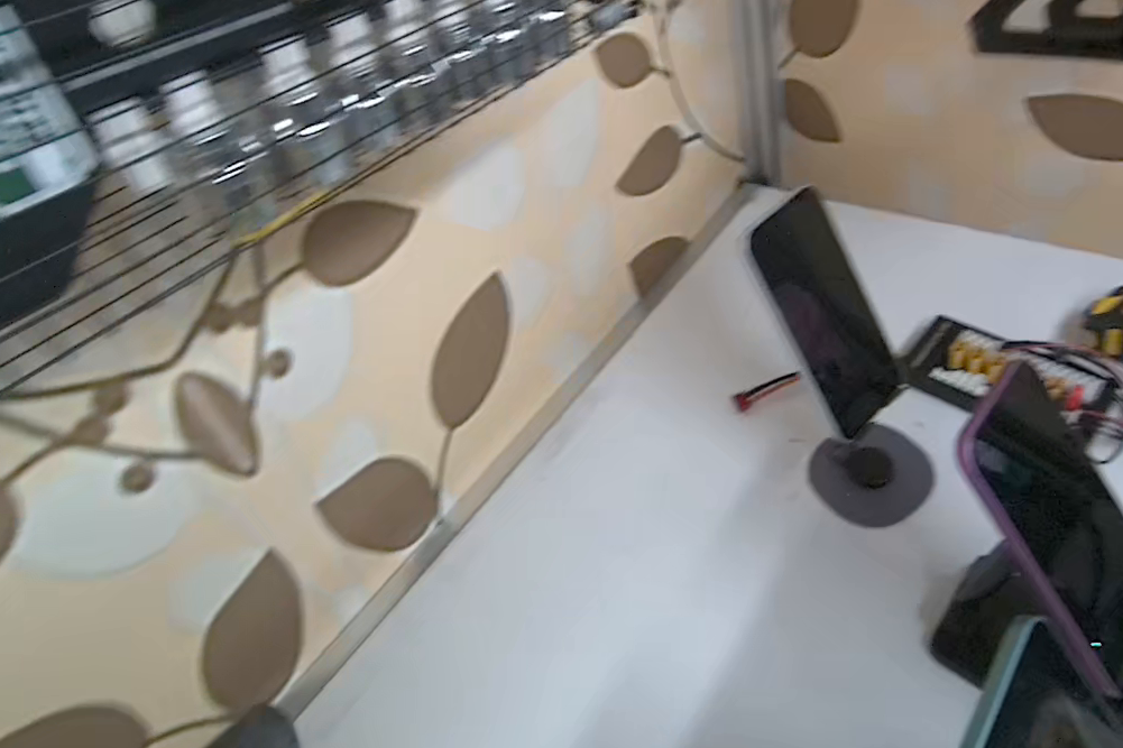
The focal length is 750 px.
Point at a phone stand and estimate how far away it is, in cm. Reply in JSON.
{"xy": [875, 472], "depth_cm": 52.9}
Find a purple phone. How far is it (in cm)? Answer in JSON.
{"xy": [1085, 565], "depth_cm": 36.0}
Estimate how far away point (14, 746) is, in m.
0.377
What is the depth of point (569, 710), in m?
0.451
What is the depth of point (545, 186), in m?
0.606
